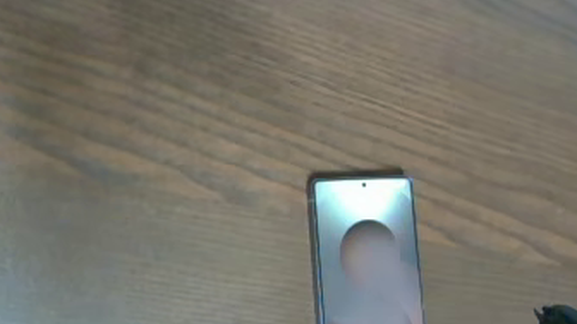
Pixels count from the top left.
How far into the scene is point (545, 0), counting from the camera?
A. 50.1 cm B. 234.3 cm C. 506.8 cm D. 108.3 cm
A
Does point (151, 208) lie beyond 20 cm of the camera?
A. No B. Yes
B
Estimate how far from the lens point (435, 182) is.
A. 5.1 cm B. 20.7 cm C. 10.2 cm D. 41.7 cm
D
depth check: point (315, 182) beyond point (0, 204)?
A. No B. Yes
B
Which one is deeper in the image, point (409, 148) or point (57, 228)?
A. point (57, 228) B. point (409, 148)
B
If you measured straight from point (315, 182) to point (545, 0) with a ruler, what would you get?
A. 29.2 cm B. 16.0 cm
A
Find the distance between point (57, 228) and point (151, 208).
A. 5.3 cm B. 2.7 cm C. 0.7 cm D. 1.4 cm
A
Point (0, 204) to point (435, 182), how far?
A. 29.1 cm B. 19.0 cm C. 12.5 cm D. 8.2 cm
A
